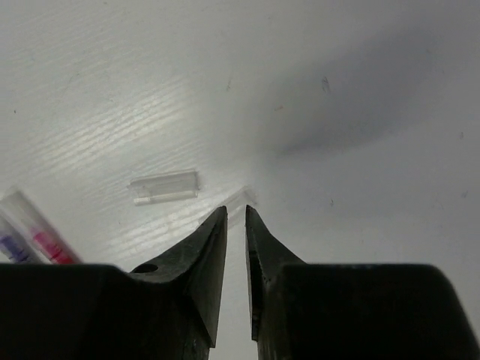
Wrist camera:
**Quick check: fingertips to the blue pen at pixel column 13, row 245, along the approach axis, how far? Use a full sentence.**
The approach depth from the fingertips to the blue pen at pixel column 13, row 245 is about 0.011 m.

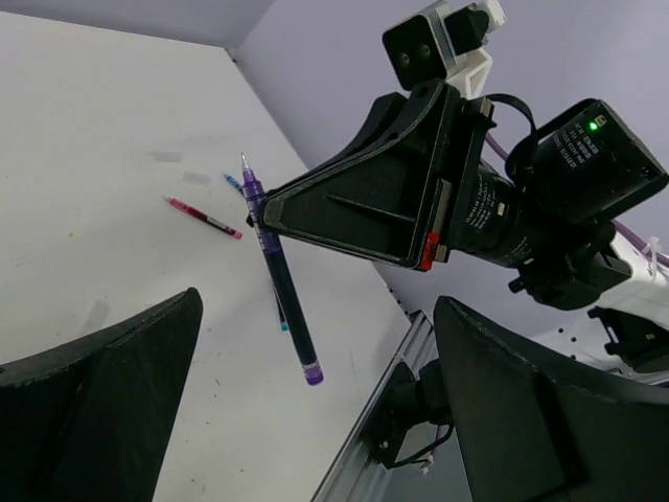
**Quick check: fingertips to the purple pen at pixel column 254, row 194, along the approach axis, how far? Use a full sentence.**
The approach depth from the fingertips to the purple pen at pixel column 254, row 194 is about 0.058 m.

